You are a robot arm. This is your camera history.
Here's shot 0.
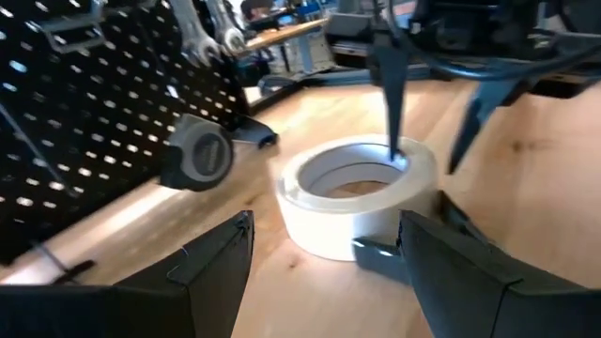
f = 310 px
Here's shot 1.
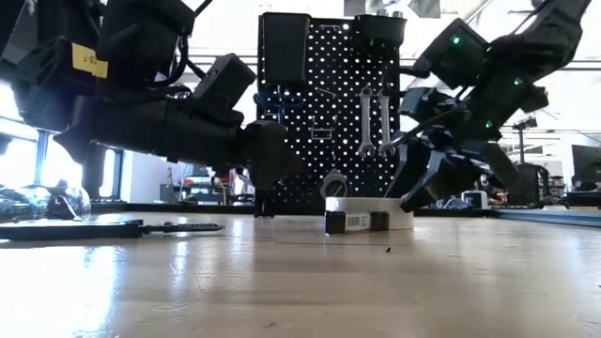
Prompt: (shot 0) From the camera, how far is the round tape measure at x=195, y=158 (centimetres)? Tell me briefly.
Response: 26.5 cm or so.

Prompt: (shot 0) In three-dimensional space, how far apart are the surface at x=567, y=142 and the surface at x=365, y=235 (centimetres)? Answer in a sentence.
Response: The distance is about 20.5 cm.

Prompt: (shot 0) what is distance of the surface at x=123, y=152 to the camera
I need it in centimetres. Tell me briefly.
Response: Somewhere near 32.0 cm.

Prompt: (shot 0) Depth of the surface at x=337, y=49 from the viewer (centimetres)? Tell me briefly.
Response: Estimated at 24.2 cm.

